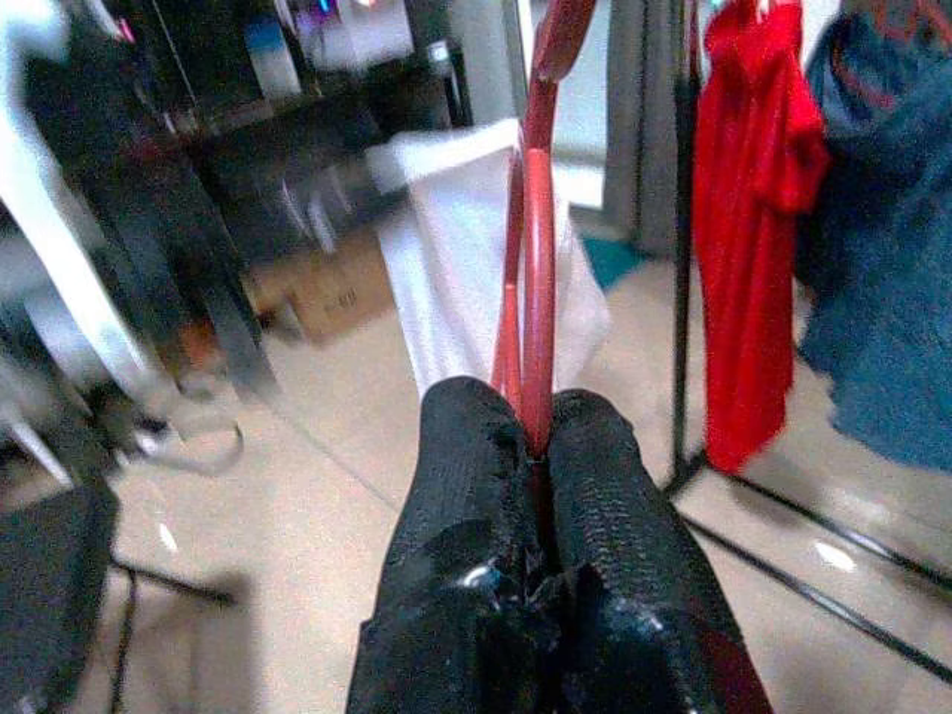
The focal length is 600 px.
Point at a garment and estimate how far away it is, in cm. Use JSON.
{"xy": [873, 249], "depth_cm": 56.7}
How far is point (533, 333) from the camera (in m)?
0.085
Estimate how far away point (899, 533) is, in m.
0.888
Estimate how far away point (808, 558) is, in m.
0.892
